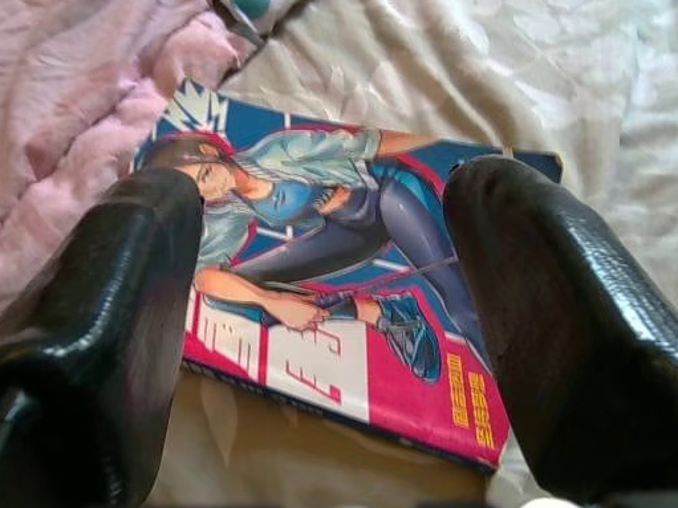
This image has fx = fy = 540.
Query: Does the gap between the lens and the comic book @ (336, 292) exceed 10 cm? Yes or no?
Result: yes
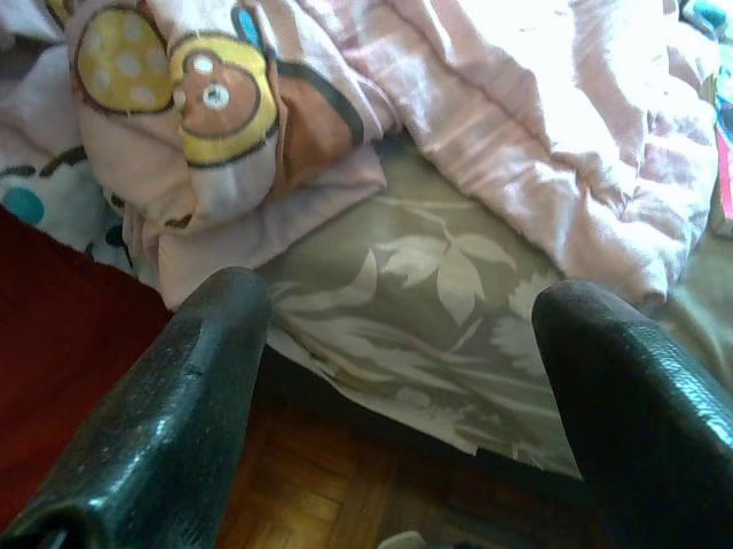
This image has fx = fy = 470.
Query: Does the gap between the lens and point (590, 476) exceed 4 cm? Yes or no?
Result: yes
